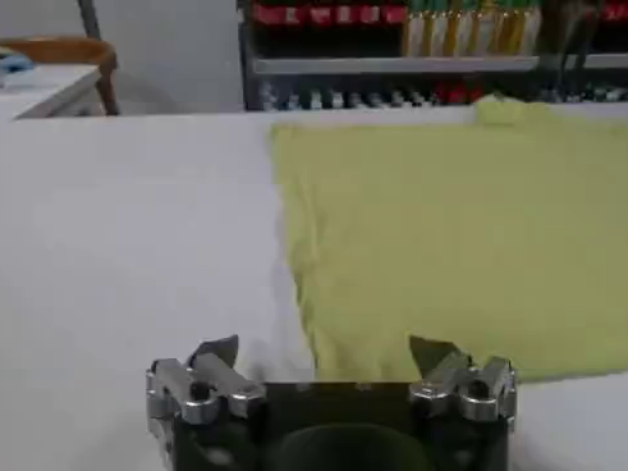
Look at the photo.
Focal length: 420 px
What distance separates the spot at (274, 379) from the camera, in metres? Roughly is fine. 0.23
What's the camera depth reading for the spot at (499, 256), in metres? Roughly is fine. 0.33
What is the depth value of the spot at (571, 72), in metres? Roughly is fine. 1.30
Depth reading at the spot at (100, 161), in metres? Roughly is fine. 0.48
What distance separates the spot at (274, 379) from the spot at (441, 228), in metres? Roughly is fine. 0.21
